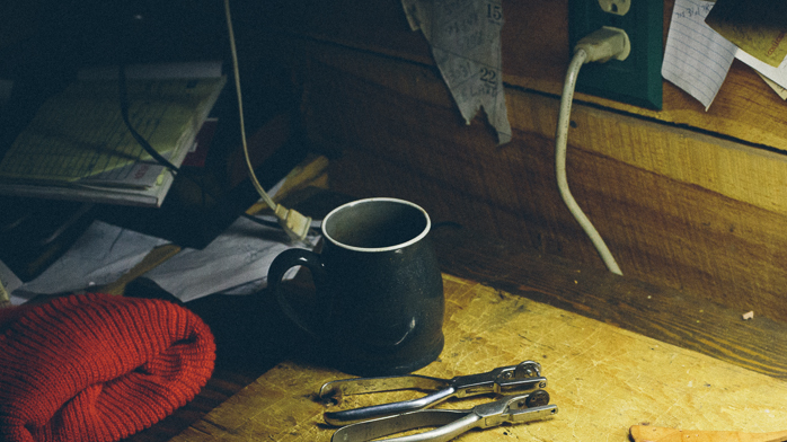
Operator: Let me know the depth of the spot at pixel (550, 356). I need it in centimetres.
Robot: approx. 76.8 centimetres
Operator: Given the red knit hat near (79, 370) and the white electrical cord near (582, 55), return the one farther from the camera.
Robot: the white electrical cord
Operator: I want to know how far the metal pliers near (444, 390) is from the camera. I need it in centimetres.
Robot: approx. 72.5 centimetres
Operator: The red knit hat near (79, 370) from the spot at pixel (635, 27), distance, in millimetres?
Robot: approx. 512 millimetres
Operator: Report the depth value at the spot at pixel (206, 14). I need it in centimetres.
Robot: approx. 109.1 centimetres
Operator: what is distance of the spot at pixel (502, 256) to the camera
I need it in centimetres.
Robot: approx. 90.9 centimetres
